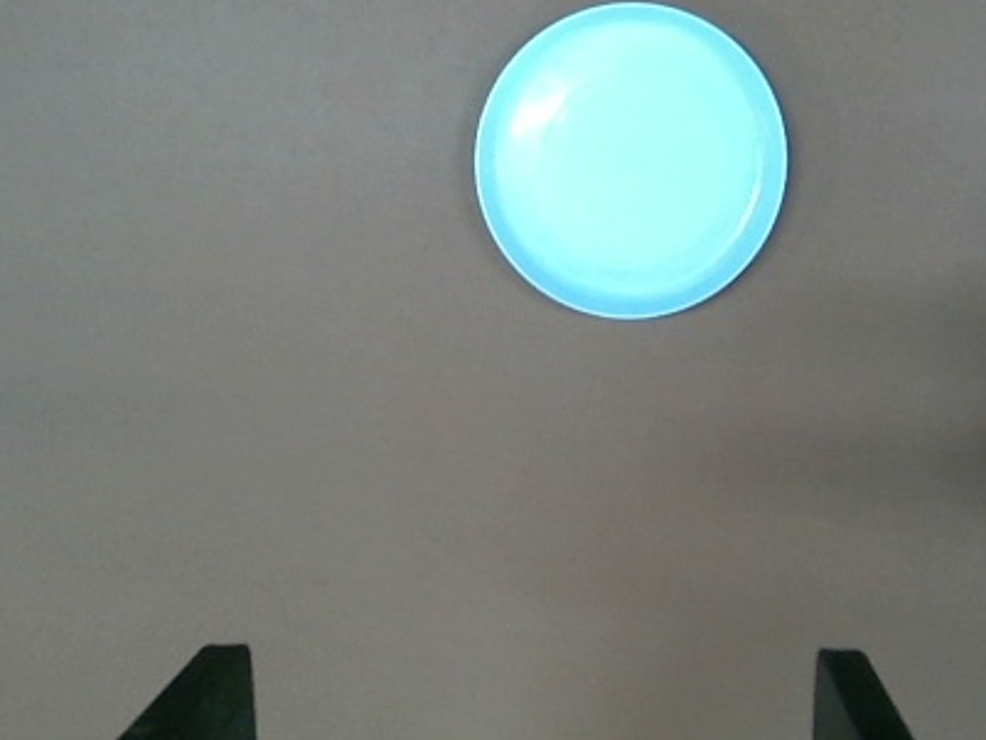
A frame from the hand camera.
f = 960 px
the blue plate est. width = 0.186 metres
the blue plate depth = 0.578 metres
